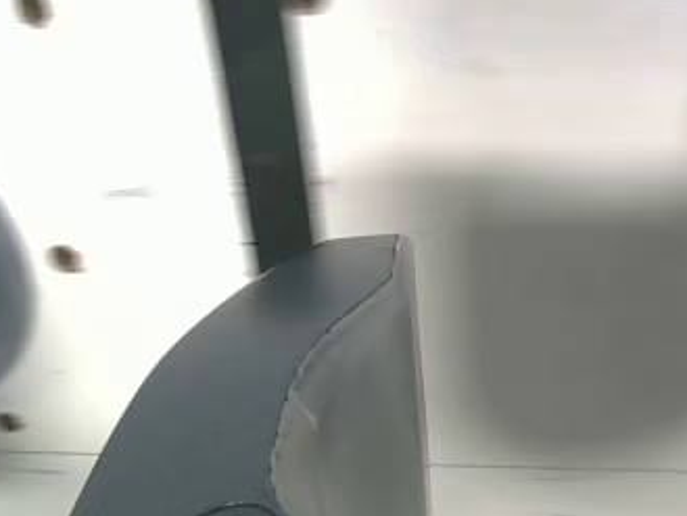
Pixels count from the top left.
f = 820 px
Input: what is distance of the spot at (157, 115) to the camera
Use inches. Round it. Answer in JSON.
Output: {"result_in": 8}
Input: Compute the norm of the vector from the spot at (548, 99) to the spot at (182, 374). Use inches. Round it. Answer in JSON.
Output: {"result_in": 5}
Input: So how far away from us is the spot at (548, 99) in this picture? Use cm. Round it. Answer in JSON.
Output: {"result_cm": 19}
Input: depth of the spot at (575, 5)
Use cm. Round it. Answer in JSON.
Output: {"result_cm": 18}
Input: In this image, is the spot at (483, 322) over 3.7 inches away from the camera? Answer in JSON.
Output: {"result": true}
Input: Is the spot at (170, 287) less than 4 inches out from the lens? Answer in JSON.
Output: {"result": false}
